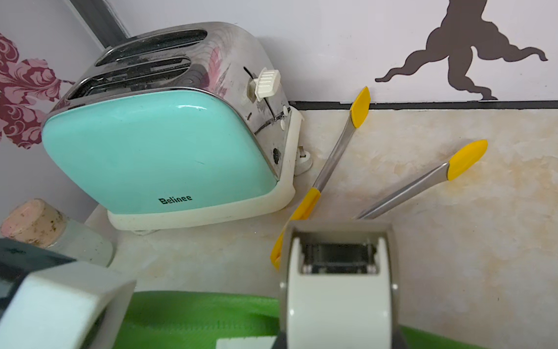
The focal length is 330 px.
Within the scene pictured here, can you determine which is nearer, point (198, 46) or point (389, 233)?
point (389, 233)

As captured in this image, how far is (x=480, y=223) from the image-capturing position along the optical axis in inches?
14.03

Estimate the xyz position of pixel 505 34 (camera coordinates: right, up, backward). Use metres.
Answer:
(0.328, 0.189, -0.413)

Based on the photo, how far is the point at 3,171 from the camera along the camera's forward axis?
1.776 feet

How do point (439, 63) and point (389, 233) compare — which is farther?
point (439, 63)

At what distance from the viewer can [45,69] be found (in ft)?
1.917

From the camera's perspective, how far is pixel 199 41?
41.4 cm

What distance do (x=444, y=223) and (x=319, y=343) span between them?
0.356m

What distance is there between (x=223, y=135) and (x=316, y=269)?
0.308 meters

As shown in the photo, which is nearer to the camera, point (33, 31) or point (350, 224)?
point (350, 224)

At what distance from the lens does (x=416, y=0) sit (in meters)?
0.430

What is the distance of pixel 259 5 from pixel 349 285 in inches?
20.89

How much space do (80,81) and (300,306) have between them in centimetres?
46.0

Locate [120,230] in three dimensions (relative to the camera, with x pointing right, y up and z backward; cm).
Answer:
(-23.0, -7.7, -55.5)

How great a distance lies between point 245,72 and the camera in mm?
402

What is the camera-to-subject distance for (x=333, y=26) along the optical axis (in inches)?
19.85

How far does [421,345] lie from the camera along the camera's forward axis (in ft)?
0.363

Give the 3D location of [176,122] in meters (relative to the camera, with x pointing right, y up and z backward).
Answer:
(-0.103, 0.052, -0.369)

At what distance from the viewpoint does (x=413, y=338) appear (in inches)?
4.51

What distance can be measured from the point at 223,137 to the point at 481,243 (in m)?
0.311

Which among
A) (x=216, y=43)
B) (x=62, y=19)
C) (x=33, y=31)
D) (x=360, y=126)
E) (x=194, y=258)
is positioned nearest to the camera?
(x=216, y=43)

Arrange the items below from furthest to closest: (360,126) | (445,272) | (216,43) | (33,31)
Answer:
(33,31), (360,126), (216,43), (445,272)
